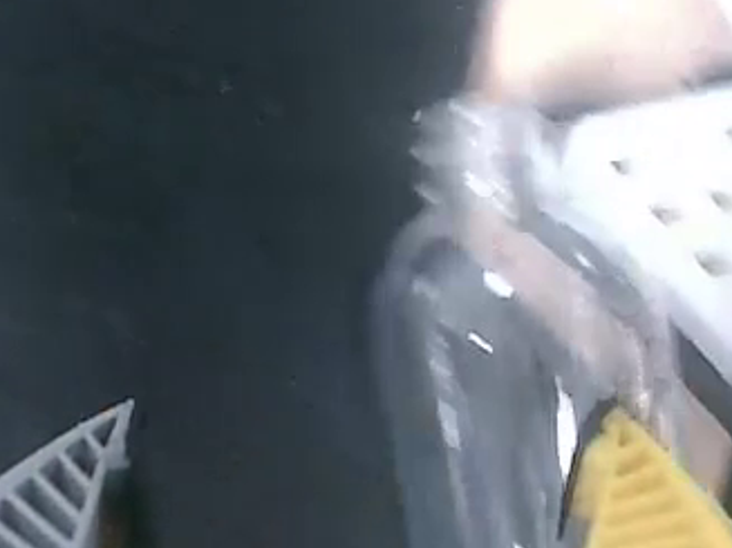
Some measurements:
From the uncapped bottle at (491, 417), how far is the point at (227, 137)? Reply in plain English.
I'd say 68 millimetres.
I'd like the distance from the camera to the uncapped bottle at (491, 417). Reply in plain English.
177 millimetres.
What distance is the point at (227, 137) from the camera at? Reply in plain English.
Its depth is about 183 millimetres.
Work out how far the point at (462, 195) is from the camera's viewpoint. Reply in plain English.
Looks like 185 millimetres.
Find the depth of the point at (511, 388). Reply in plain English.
Depth: 179 millimetres.
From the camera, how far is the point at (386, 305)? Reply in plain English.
It's about 184 millimetres away.
